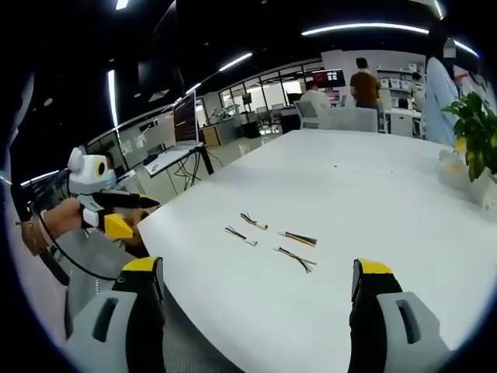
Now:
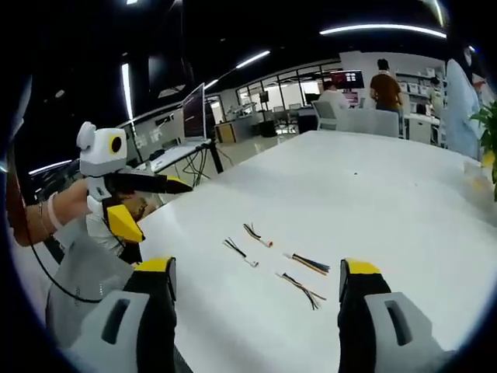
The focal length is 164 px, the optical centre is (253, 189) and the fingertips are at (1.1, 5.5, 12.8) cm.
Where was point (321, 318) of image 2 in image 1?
[315, 279]
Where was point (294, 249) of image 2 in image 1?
[286, 229]
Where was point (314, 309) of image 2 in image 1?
[307, 273]
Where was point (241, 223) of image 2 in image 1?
[238, 213]
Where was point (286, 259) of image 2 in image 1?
[281, 237]
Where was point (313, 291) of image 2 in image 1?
[306, 259]
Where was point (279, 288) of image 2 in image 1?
[276, 259]
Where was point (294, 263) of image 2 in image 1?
[288, 240]
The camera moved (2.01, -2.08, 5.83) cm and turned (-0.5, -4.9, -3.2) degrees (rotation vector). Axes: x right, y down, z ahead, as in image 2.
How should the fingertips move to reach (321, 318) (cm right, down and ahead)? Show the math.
Match in image 1: (315, 279)
Lens distortion: too large to triangulate
Depth by eye ~ 14.9 cm
Right of the camera ~ 8.8 cm
Down from the camera ~ 16.7 cm
Offset = (right, down, depth) - fingertips = (8.8, 16.7, 14.9) - (1.1, 5.5, 12.8) = (7.7, 11.2, 2.1) cm
Between the fingers? no
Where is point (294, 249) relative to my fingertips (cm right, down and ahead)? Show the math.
Match in image 1: (286, 229)
Lens distortion: too large to triangulate
Depth by eye ~ 26.9 cm
Right of the camera ~ 7.3 cm
Down from the camera ~ 10.7 cm
Offset = (right, down, depth) - fingertips = (7.3, 10.7, 26.9) - (1.1, 5.5, 12.8) = (6.2, 5.2, 14.1) cm
Between the fingers? no
